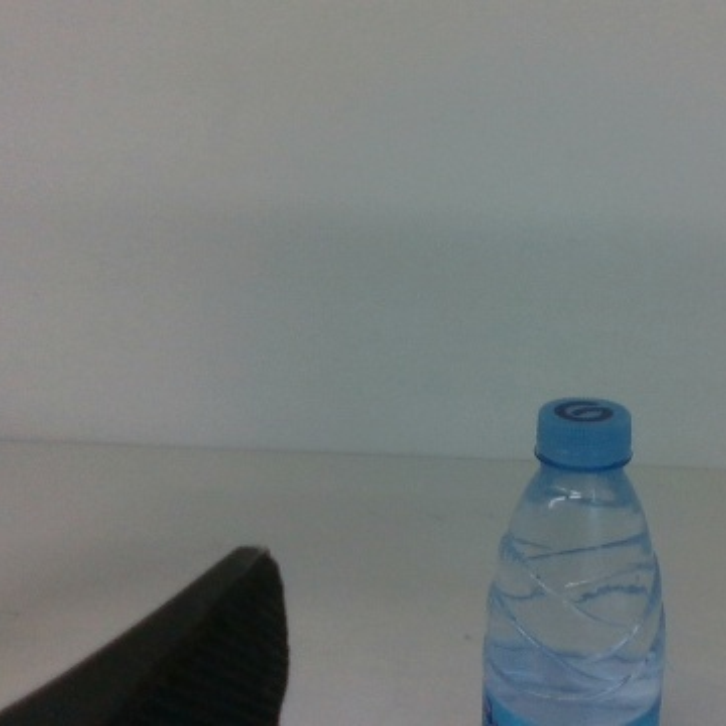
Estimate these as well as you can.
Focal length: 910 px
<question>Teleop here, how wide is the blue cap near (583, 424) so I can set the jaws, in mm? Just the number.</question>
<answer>31</answer>
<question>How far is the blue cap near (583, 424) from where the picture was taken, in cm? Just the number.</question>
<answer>30</answer>
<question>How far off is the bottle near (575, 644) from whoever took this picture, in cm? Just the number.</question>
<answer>30</answer>
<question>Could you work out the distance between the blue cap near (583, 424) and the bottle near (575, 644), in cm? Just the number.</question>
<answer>7</answer>
